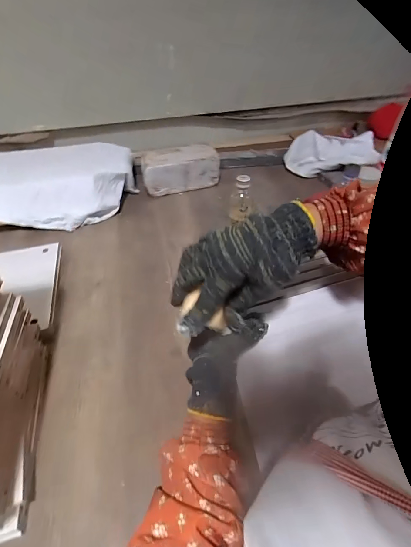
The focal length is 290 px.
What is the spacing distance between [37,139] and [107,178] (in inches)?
16.55

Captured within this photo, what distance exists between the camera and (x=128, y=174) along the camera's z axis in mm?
866

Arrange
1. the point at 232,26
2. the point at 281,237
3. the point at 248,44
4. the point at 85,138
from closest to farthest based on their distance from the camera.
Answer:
the point at 281,237
the point at 232,26
the point at 248,44
the point at 85,138

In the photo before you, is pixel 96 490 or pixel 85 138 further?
pixel 85 138

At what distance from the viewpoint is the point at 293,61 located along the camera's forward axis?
3.205 feet

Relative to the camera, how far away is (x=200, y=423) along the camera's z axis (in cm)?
30.7

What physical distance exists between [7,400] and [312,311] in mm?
443

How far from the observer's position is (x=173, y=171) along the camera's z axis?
87.6cm

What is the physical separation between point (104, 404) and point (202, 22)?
0.913 meters

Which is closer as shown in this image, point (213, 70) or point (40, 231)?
point (40, 231)

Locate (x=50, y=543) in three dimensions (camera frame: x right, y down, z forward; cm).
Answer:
(-19.3, 33.6, 36.1)

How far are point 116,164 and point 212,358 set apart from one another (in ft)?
2.512

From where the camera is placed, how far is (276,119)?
1.186 m

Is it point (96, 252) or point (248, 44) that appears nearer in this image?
point (96, 252)

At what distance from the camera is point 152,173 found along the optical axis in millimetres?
859

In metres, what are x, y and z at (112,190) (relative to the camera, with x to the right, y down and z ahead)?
(-0.269, -0.240, 0.839)

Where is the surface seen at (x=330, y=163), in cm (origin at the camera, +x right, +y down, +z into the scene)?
(39.6, -35.0, 91.9)

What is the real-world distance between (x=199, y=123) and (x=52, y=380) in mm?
1046

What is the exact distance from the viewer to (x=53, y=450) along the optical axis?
0.425 metres

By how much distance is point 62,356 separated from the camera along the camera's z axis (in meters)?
0.525

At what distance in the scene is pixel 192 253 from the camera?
12.07 inches

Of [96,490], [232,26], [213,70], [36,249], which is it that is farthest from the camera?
[213,70]

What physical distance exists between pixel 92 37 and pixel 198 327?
95.8 cm
